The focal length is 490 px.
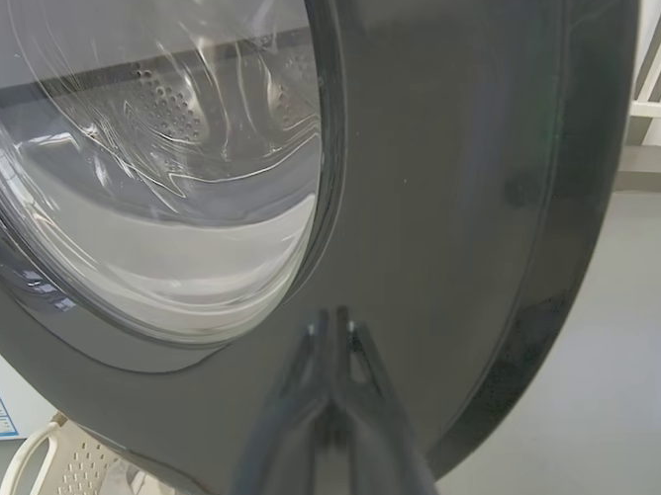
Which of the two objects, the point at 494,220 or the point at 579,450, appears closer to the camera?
the point at 494,220

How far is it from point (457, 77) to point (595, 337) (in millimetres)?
837

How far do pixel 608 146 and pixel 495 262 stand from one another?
39mm

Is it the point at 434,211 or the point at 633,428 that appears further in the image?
the point at 633,428

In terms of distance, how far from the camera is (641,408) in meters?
0.69

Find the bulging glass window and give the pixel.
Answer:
(129, 121)

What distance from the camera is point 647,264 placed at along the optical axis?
103.9cm

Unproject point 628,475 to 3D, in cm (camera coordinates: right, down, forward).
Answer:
(37.4, 28.8, 59.5)

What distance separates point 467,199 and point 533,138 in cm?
2.3

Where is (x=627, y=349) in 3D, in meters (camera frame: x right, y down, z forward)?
(0.499, 0.172, 0.799)

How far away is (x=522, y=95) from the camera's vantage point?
0.354 ft

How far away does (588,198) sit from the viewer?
0.349ft

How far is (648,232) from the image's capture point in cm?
116.5

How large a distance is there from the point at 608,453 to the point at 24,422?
2.313 ft

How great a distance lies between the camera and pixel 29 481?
0.43 meters

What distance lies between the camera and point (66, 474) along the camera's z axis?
1.488 feet

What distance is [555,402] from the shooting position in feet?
2.26
